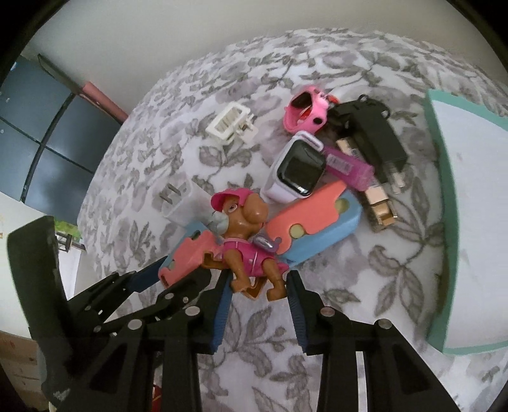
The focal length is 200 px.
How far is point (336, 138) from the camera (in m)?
0.155
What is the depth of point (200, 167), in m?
0.232
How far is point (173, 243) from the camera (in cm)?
21.2
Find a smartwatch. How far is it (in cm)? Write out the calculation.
Pixel: (297, 170)
Edge pixels: (275, 159), (317, 183)
Size in the image = sqrt((317 - 275)^2 + (183 - 159)^2) = 48 px
True size ≈ 3.4 cm
Distance from the camera = focal length * true size / size in the image = 200 * 3.4 / 48 = 14.2 cm
